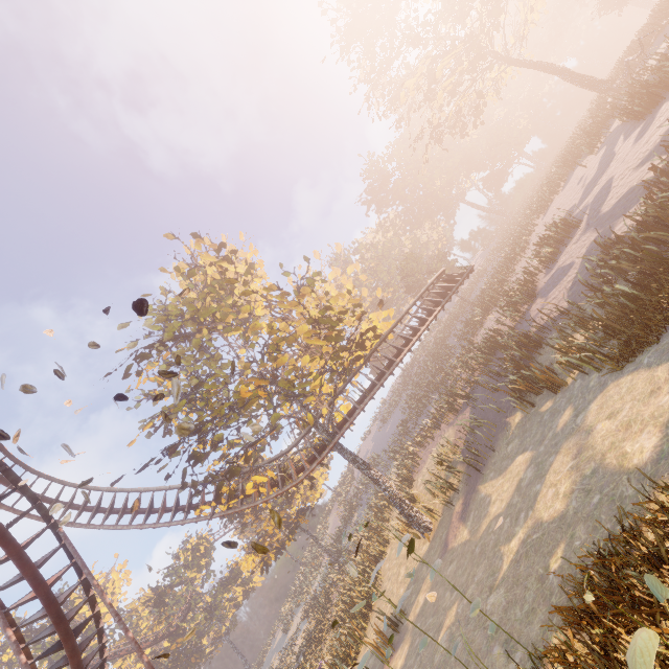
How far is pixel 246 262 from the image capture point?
79.8 ft

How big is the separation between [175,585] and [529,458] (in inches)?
2170

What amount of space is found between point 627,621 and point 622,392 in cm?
537

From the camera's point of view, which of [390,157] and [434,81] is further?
[390,157]

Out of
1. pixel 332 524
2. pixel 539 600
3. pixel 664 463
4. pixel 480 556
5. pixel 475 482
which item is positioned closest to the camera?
pixel 664 463

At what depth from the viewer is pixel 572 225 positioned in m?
18.8

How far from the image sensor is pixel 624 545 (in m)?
4.60

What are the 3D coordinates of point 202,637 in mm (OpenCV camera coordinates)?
(-17431, 39891, 44094)

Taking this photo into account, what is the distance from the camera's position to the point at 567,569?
18.2ft

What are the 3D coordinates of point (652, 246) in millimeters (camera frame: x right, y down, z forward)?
(10467, -2905, 11000)

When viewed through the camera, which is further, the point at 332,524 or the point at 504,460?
the point at 332,524

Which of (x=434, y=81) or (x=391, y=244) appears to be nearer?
(x=434, y=81)

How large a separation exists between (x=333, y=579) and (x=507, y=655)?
3234 cm

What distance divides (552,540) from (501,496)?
5020 millimetres

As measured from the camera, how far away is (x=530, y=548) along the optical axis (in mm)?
7121

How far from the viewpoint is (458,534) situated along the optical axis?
13078 mm

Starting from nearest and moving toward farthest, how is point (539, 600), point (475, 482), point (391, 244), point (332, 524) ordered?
point (539, 600)
point (475, 482)
point (332, 524)
point (391, 244)

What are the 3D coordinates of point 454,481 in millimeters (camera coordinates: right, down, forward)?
(6072, 7450, 16969)

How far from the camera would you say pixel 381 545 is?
24078 millimetres

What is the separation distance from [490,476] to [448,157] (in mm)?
66668

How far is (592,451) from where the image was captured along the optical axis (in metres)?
7.18

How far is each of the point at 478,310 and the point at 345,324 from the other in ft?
77.0

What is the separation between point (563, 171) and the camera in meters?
30.8
